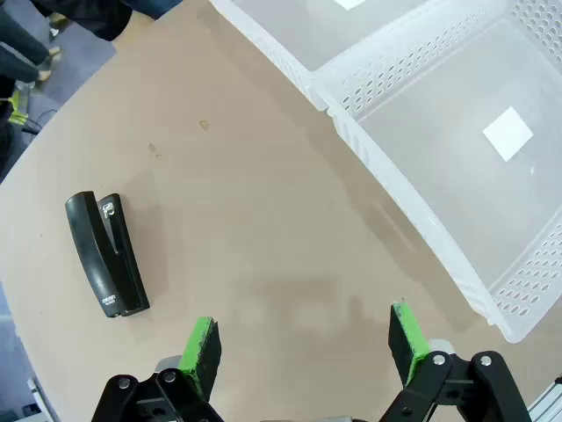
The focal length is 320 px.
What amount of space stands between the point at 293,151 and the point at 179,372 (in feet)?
0.682

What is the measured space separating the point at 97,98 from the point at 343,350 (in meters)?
0.385

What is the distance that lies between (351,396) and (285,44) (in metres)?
0.331

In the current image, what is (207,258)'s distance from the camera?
267mm

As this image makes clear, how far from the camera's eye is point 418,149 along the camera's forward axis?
0.249 meters

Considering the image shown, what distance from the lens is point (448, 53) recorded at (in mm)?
252

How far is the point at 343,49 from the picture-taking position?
0.271m

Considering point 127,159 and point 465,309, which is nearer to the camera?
point 465,309

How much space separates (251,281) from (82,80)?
1.965 m

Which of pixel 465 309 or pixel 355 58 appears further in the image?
pixel 465 309

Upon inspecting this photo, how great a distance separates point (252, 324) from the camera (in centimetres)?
25.3

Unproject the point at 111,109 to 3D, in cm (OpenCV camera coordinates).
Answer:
(-20.2, -13.6, 30.9)

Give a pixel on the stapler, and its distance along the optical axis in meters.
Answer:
(105,255), 0.239 meters

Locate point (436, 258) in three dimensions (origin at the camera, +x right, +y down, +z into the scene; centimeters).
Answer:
(12.1, 2.5, 23.6)

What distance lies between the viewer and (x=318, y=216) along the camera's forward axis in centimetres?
25.6

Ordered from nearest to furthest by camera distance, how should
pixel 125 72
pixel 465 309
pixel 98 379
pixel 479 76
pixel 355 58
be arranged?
pixel 355 58 → pixel 465 309 → pixel 479 76 → pixel 98 379 → pixel 125 72

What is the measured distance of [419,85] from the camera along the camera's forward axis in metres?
0.257

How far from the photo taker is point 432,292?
0.765 ft
